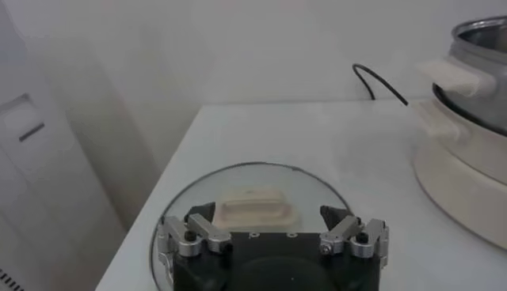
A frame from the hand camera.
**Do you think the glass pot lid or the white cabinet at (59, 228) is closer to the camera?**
glass pot lid

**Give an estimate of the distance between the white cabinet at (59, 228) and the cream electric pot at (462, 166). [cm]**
76.4

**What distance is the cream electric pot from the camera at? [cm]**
32.4

